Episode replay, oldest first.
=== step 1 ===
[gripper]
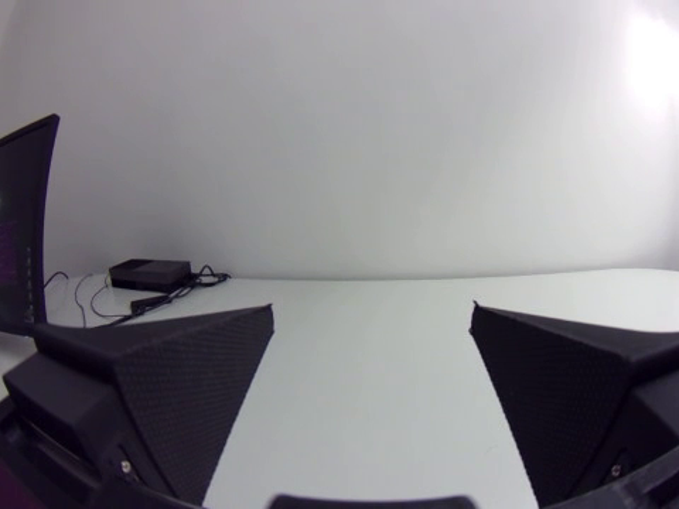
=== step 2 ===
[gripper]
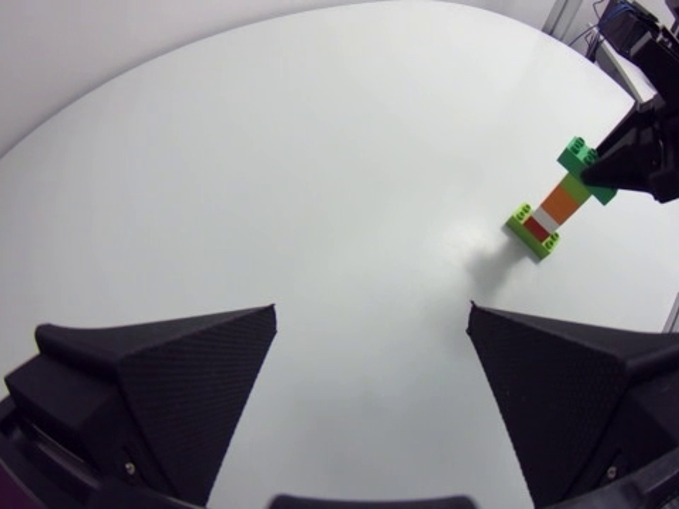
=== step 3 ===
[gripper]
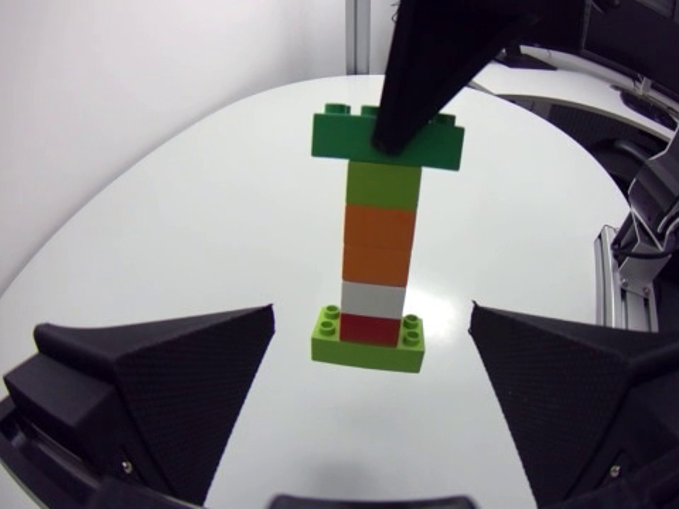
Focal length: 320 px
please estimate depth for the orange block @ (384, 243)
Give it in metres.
It's roughly 0.140 metres from the lens.
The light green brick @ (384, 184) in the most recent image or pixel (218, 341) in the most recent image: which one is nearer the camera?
Pixel (218, 341) in the most recent image, by the look of it.
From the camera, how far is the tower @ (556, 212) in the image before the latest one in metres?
Maybe 0.266 metres.
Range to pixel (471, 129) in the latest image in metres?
0.591 metres or so.
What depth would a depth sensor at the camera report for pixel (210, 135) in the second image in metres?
That's 0.372 metres.
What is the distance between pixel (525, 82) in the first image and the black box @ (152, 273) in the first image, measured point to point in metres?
That's roughly 1.072 metres.
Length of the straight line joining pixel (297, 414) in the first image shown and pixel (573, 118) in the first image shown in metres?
Around 0.908 metres.
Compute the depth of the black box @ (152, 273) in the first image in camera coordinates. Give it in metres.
Somewhere near 0.731 metres.
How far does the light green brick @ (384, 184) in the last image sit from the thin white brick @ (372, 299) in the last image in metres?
I'd say 0.055 metres.
